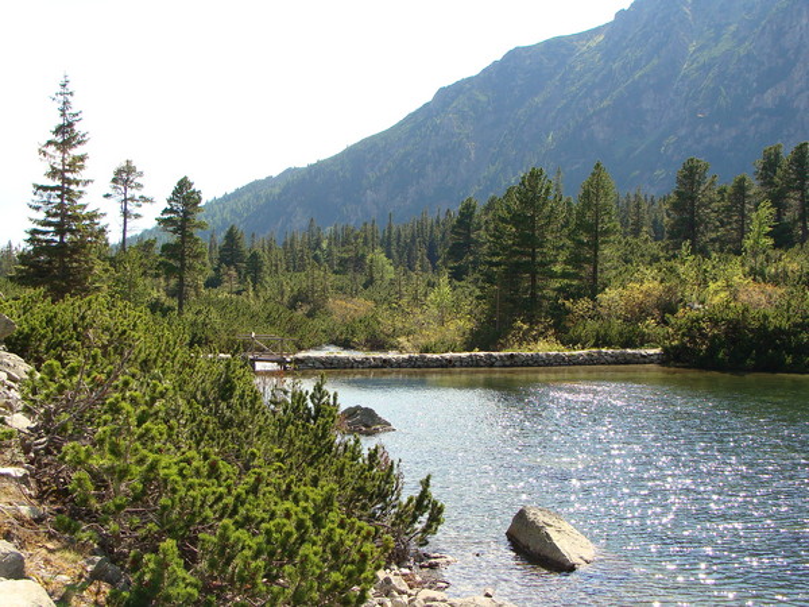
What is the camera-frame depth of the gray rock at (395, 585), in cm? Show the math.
Opposite edges: (378, 588), (409, 589)
Real size across the view ≈ 37.6 cm
Size in pixels = √((409 - 378)² + (589 - 588)²) = 31 px
Focal length ≈ 670 px
Distance from the camera = focal length × real size / size in pixels = 670 × 37.6 / 31 = 812.6 cm
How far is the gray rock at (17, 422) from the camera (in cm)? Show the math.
Opposite edges: (3, 416), (32, 427)
Real size across the view ≈ 34.6 cm
Size in pixels = √((32 - 3)² + (427 - 416)²) = 31 px
Distance from the camera = focal length × real size / size in pixels = 670 × 34.6 / 31 = 747.8 cm
